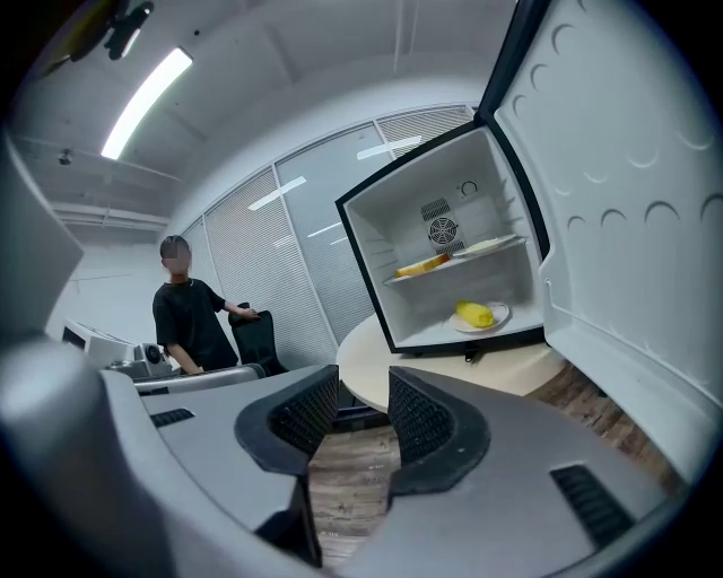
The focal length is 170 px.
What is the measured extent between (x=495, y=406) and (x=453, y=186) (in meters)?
0.553

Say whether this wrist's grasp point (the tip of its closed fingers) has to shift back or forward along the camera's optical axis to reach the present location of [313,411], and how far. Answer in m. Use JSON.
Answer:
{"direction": "back", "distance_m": 0.031}

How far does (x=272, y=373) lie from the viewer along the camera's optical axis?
1117 millimetres

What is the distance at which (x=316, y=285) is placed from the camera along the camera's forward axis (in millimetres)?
1500

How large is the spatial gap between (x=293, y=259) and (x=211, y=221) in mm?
1233

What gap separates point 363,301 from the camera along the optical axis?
1478 mm

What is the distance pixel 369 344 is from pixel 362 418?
0.753m

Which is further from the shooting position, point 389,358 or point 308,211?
point 308,211

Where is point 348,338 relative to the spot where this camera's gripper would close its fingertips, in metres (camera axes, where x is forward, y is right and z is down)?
(0.667, -0.058, 0.194)

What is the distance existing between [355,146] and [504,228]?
60.73 inches

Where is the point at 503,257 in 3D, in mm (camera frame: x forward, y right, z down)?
(403, 401, -78)

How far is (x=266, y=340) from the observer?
47.48 inches

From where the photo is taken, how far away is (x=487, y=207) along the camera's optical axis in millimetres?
393

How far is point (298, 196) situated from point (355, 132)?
0.826 meters

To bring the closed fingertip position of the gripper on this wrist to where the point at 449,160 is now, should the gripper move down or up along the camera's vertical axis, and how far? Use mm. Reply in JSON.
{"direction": "up", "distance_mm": 336}

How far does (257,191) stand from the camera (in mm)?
1451

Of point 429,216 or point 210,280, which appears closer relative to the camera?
point 429,216

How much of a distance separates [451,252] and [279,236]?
149.0 cm

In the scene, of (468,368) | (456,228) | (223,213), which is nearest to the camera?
(468,368)

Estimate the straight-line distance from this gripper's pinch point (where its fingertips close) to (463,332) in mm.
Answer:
350

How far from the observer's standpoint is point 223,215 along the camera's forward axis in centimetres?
151.9

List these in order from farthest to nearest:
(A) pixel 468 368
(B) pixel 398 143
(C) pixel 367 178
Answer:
1. (B) pixel 398 143
2. (C) pixel 367 178
3. (A) pixel 468 368

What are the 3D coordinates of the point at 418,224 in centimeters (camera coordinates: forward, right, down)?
(51.8, 18.0, -19.7)

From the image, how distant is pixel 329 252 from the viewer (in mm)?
1455

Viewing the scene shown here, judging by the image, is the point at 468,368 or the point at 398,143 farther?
the point at 398,143

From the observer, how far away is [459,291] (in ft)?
1.647

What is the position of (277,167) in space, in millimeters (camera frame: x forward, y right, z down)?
(1405, -851, -1177)
